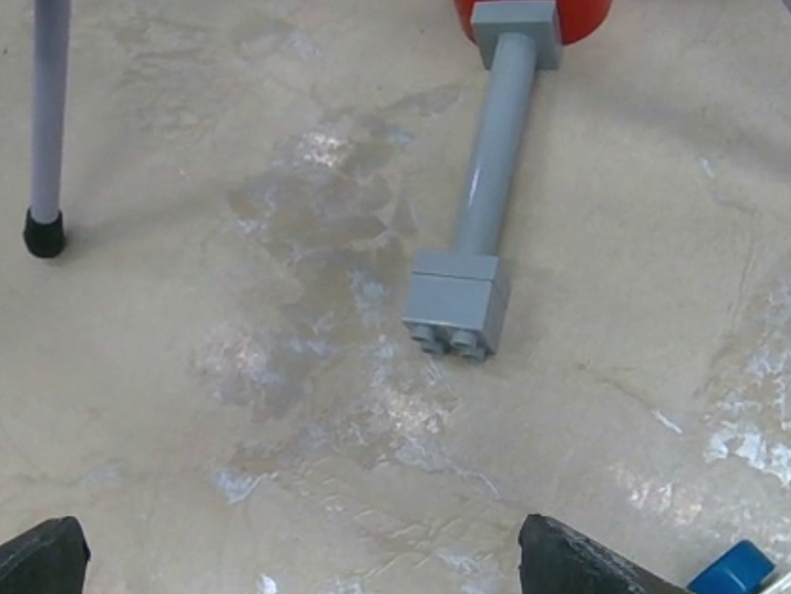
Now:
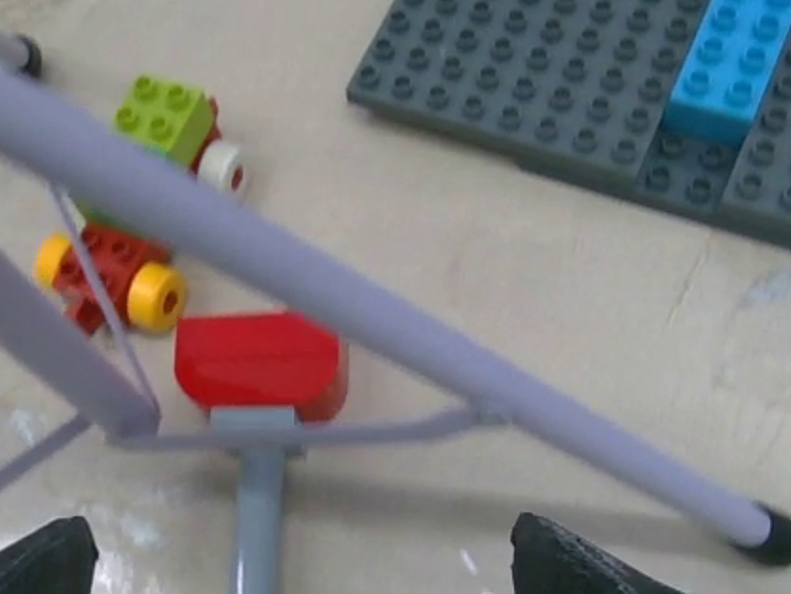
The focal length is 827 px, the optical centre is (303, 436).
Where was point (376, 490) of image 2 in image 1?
[623, 100]
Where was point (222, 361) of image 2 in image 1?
out of view
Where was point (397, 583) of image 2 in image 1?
[629, 185]
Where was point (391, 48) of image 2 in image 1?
out of view
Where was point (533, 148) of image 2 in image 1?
out of view
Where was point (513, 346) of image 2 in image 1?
out of view
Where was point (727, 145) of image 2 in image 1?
out of view
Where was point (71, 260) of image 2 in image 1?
out of view
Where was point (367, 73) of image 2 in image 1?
out of view
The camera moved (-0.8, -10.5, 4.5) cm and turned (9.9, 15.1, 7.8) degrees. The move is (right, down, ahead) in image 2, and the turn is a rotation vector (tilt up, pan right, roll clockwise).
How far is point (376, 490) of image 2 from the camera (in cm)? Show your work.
In image 1: (623, 100)
Lens distortion: small
Without the rotation = (623, 100) rotated by (-9.9, -15.1, -7.8) degrees = (347, 249)
Disparity in y = 249 - 490 = -241 px
Pixels from centre = 249 - 436 = -187 px
Depth = (focal length * move down - pixels from centre * move ahead) / disparity = (827 * (-10.5) - (-187) * 4.5) / (-241) = (-8683.5 - (-841.5)) / (-241) = -7842 / (-241) = 32.5 cm
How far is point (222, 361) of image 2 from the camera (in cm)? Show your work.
In image 1: out of view, so can't triangulate
Depth: about 31.3 cm
